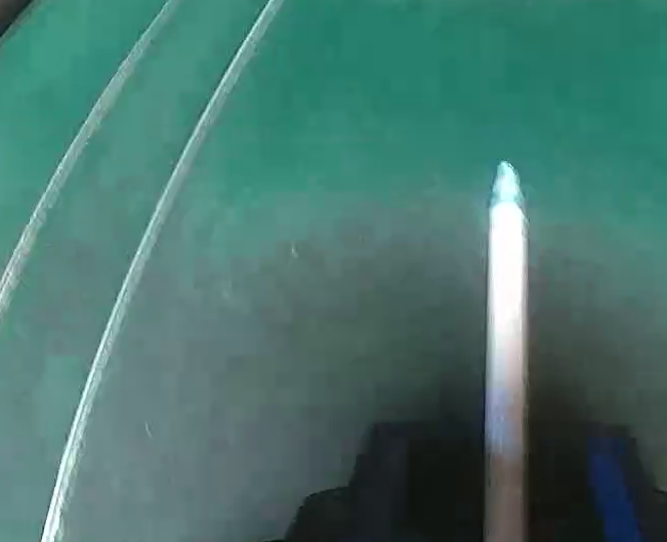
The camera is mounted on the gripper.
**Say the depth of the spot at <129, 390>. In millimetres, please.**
The camera is 140 millimetres from the spot at <129, 390>.

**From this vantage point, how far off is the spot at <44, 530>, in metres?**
Looks like 0.126 metres.

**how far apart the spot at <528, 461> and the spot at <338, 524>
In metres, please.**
0.049 metres or so.

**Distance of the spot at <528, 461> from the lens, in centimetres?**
11.8 centimetres or so.

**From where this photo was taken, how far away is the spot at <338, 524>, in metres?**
The depth is 0.088 metres.

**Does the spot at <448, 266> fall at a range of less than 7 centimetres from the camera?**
No

